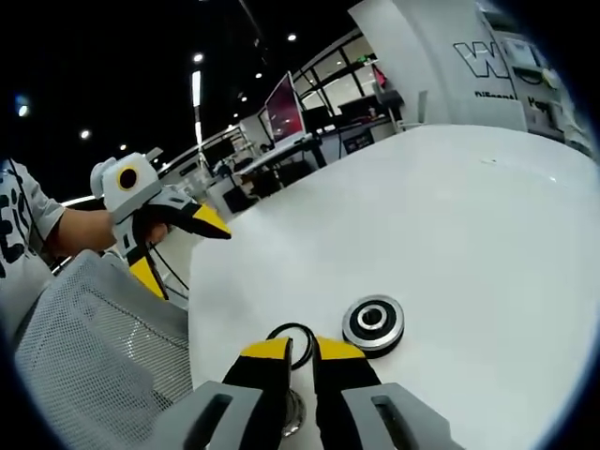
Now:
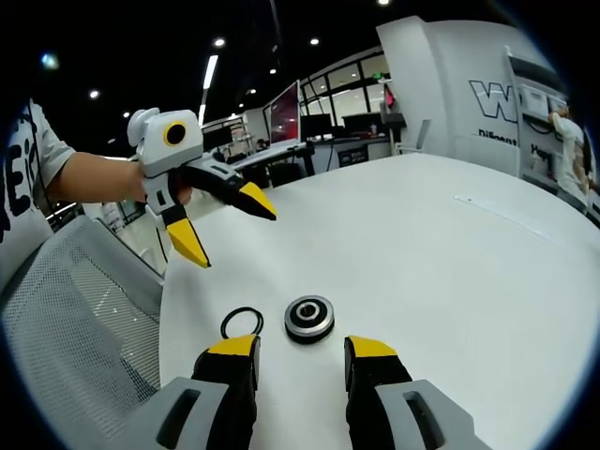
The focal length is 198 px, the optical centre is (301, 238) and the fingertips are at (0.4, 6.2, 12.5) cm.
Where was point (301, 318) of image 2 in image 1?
[365, 327]
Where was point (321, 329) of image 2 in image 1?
[392, 339]
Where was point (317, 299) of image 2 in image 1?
[380, 299]
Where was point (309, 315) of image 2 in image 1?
[375, 322]
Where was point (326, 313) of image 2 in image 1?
[395, 318]
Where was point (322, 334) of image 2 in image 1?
[392, 344]
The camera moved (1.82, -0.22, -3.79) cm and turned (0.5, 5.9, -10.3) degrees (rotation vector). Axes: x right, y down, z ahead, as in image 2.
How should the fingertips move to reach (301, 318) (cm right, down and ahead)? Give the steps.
Same point in image 1: (365, 327)
Lens distortion: too large to triangulate
Depth by eye ~ 15.1 cm
Right of the camera ~ 0.0 cm
Down from the camera ~ 6.5 cm
From the fingertips = (right, down, depth) - fingertips = (0.0, 6.5, 15.1) - (0.4, 6.2, 12.5) = (-0.4, 0.3, 2.6) cm
Between the fingers? no
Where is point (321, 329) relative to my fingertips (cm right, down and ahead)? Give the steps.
Same point in image 1: (392, 339)
Lens distortion: too large to triangulate
Depth by eye ~ 14.2 cm
Right of the camera ~ 1.5 cm
Down from the camera ~ 7.1 cm
From the fingertips = (right, down, depth) - fingertips = (1.5, 7.1, 14.2) - (0.4, 6.2, 12.5) = (1.1, 0.9, 1.7) cm
Between the fingers? no
